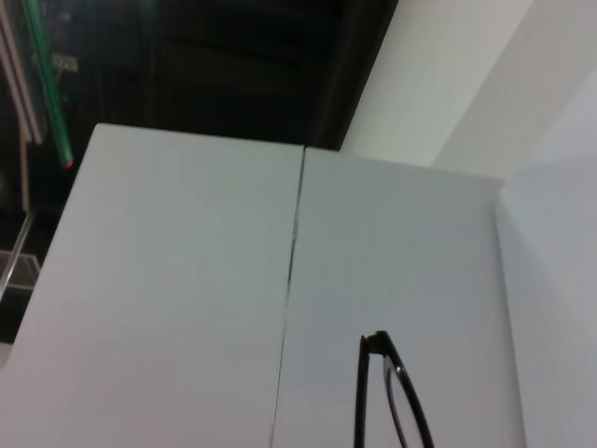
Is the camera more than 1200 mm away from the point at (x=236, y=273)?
no
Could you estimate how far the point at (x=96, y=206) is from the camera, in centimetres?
about 87.1 cm
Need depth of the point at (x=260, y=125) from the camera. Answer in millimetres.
about 4330 mm
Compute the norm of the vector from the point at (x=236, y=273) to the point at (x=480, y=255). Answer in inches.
about 15.1 in
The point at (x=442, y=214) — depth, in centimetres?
about 91.7 cm
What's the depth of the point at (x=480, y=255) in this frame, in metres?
about 0.892 m
